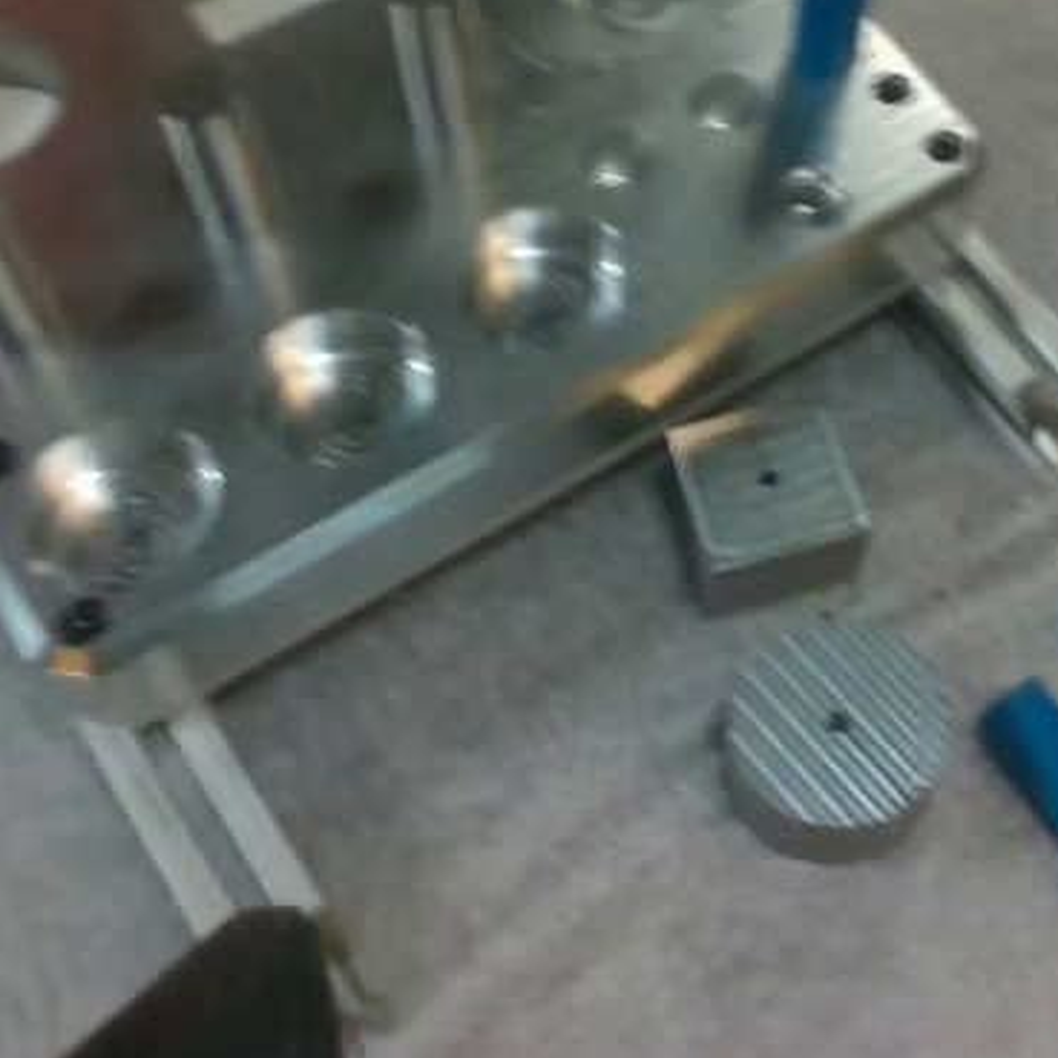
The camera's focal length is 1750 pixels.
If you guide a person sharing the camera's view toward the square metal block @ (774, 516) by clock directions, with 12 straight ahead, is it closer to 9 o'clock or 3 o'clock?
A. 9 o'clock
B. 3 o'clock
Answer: B
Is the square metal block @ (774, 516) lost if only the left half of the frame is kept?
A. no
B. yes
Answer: B
